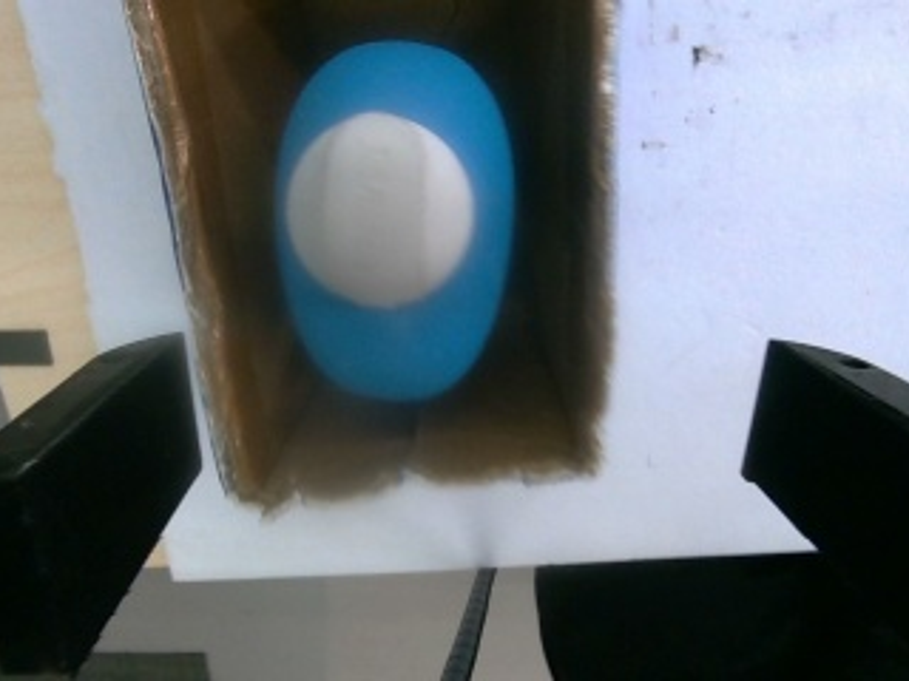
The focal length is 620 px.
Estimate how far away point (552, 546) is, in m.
0.344
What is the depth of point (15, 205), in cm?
32.5
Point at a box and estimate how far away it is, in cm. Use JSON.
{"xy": [222, 83], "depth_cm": 16.4}
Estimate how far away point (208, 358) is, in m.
0.146
